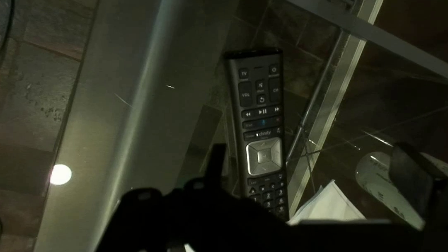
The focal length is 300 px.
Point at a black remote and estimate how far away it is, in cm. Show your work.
Location: (254, 66)
Edge pixels: (235, 135), (283, 134)
Size in pixels = sqrt((283 - 235)^2 + (135 - 134)^2) = 48 px
Physical size: about 4.3 cm
Distance = focal length * physical size / size in pixels = 300 * 4.3 / 48 = 26.9 cm
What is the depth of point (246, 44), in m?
0.28
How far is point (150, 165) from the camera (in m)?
0.28
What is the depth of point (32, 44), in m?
0.84
